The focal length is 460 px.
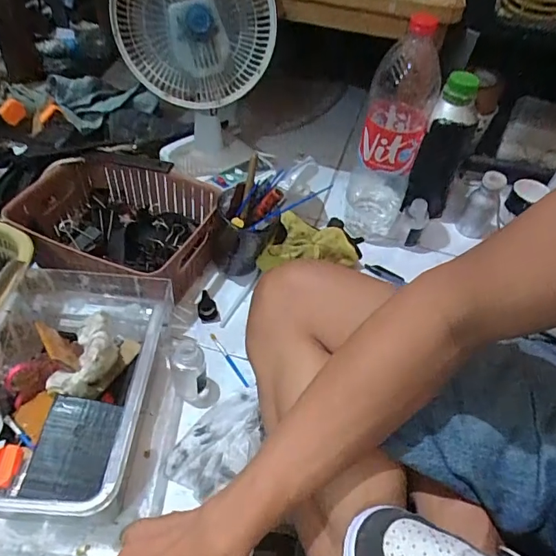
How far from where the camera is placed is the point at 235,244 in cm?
65.3

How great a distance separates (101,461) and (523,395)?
1.224ft

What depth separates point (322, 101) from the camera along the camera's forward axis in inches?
40.94

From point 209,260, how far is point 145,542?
37.0 centimetres

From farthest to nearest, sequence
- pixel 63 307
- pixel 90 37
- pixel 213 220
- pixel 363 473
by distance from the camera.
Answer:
pixel 90 37 → pixel 213 220 → pixel 63 307 → pixel 363 473

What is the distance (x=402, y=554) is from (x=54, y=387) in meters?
0.36

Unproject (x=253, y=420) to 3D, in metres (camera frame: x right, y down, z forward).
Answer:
(-0.025, 0.144, 0.467)

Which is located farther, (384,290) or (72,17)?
(72,17)

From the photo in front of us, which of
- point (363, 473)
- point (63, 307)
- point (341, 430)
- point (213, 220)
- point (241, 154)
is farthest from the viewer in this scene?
point (241, 154)

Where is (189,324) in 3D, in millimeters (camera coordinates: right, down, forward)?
(-119, 62, 620)

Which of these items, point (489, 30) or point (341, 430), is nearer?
point (341, 430)

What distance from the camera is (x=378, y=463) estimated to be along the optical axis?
15.11 inches

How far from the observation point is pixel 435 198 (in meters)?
0.77

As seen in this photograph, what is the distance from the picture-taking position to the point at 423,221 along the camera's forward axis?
0.73 metres

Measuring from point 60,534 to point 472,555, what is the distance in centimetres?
37.1

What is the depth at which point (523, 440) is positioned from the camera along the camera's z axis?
1.241 ft

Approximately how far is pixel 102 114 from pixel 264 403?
1.971 feet

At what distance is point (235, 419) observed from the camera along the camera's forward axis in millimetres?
518

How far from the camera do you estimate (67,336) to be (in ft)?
1.87

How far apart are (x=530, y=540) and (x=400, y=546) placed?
0.411 feet

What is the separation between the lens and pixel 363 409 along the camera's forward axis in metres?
0.34

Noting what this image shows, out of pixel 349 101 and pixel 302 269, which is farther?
pixel 349 101

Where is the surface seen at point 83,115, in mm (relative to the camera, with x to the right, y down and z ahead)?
(-348, -290, 824)
